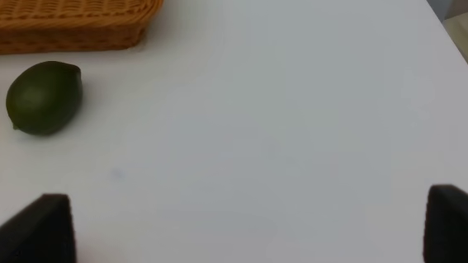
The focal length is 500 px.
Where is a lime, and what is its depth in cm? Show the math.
Pixel: (44, 98)
Edge pixels: (44, 62), (44, 135)
Size in the image = 135 - 62 = 73 px
Physical size ≈ 7.0 cm
Depth = focal length · physical size / size in the image = 500 · 7.0 / 73 = 47.9 cm
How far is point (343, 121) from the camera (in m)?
0.473
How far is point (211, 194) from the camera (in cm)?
42.2
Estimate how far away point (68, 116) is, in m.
0.465
